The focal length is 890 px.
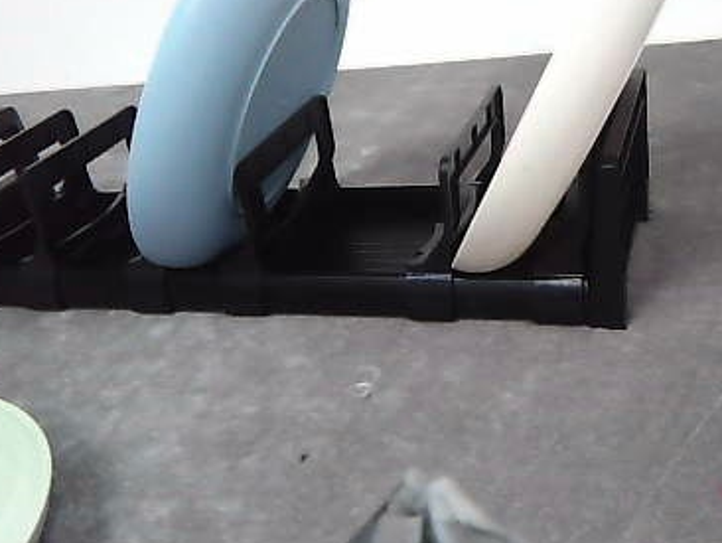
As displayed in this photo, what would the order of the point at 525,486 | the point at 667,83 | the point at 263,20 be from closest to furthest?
the point at 525,486 → the point at 263,20 → the point at 667,83

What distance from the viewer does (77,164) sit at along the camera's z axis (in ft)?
1.633

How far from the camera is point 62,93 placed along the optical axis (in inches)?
36.15

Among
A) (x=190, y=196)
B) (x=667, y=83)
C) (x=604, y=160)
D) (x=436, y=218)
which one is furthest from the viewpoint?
(x=667, y=83)

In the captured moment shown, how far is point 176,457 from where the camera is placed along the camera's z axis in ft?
1.189

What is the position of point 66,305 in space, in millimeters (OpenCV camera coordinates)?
(-160, 19, 498)

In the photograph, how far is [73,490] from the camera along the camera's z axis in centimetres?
35.7

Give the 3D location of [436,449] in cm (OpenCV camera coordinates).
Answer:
(2.9, 6.8, 33.5)

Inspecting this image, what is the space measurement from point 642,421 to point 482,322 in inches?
4.01

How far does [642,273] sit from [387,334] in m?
0.126

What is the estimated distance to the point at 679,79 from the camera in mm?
638

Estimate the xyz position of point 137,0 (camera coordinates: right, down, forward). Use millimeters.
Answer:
(-204, -247, 858)

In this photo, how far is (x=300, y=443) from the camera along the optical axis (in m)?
0.354

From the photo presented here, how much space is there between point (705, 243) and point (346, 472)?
221 mm

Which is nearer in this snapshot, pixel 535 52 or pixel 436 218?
pixel 436 218

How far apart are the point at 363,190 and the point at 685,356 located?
0.229 meters

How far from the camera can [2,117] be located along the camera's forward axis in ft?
1.889

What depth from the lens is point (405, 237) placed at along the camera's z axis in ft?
1.608

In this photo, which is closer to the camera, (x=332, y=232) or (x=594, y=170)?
(x=594, y=170)

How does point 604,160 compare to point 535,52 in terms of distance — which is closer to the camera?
point 604,160

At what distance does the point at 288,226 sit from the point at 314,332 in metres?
0.076

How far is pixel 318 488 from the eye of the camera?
1.075 ft

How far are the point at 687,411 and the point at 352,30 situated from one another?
22.18 inches
